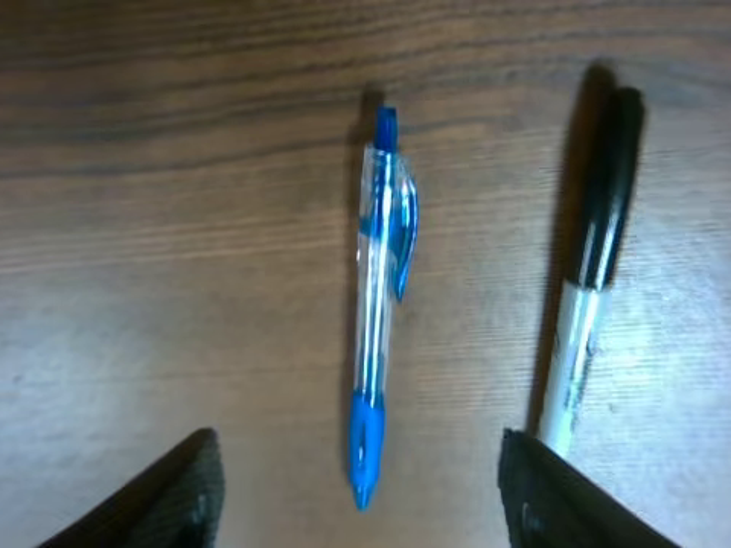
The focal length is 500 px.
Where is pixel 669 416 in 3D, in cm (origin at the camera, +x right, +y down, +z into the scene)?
(10.3, 4.8, 16.7)

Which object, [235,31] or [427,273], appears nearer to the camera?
[235,31]

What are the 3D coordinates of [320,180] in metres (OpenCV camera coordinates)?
(-0.013, -0.026, 0.138)

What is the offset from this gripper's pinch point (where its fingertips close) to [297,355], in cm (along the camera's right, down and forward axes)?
(-2.2, -0.7, 7.0)

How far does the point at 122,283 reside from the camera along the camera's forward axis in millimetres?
157

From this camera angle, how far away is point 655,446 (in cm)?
17.3

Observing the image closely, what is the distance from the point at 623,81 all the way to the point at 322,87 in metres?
0.076

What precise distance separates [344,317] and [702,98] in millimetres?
114

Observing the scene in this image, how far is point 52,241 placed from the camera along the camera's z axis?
0.497 ft

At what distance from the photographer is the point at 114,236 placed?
0.490 ft

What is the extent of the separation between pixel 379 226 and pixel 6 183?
0.111 m

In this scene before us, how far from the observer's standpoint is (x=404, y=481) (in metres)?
0.187

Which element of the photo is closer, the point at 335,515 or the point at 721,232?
the point at 721,232

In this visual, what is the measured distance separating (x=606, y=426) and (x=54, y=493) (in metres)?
0.218

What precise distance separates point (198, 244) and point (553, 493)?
118 mm

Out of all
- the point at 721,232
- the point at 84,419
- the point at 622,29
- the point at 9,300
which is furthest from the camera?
the point at 84,419

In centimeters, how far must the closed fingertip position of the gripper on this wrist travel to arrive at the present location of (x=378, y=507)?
11.5

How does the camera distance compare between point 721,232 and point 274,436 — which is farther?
point 274,436

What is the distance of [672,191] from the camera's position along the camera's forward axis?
0.439 ft

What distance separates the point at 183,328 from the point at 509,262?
0.347 ft

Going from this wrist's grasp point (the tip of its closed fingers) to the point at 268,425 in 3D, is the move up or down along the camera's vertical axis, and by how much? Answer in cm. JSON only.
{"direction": "down", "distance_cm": 2.0}

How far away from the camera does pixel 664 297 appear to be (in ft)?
0.485

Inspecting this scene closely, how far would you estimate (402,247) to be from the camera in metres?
0.140

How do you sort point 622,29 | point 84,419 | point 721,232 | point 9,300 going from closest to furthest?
point 622,29 → point 721,232 → point 9,300 → point 84,419

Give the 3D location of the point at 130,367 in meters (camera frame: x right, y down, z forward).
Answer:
(-0.082, 0.033, 0.171)

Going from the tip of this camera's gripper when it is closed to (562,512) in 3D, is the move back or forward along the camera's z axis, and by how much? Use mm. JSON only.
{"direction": "back", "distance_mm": 28}

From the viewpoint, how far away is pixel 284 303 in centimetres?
15.6
